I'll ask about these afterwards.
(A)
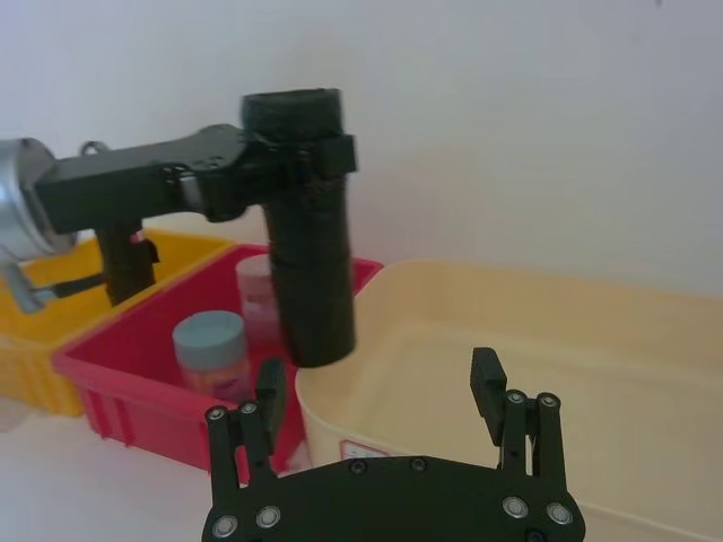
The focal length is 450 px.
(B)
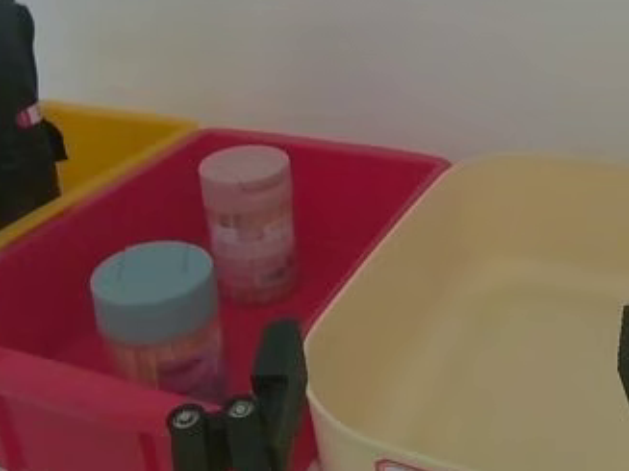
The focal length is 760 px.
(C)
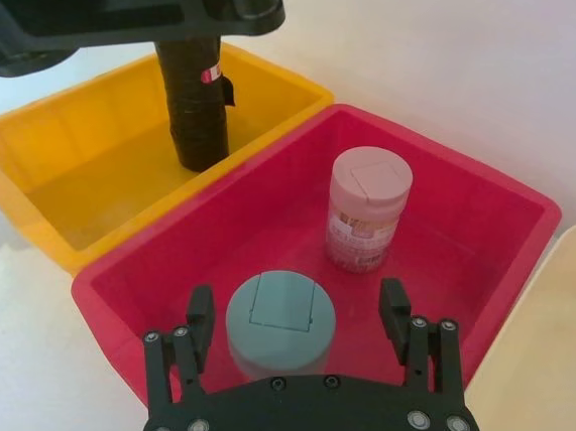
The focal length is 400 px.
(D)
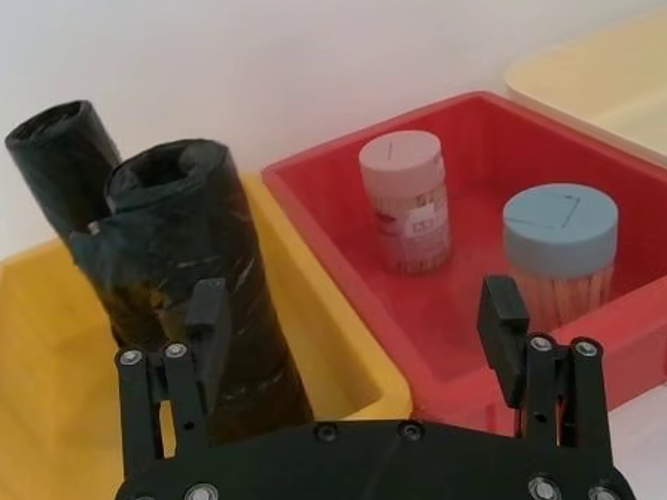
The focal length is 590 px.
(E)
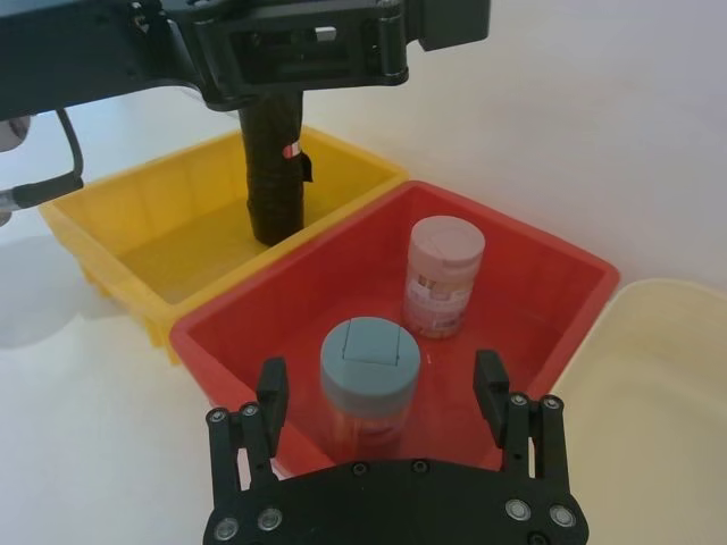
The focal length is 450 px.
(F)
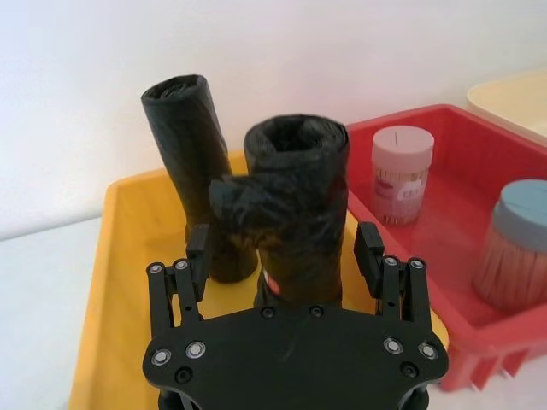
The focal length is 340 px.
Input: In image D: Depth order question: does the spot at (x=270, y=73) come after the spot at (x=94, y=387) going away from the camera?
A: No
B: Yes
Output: B
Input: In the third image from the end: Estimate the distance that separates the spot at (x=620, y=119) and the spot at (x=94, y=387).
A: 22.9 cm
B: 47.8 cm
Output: B
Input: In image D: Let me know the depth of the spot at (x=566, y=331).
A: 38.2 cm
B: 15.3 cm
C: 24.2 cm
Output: C
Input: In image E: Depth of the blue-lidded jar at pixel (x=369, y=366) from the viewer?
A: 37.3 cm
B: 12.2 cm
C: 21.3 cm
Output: C
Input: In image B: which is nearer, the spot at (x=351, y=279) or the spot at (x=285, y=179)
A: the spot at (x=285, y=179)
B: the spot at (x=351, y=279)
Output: B
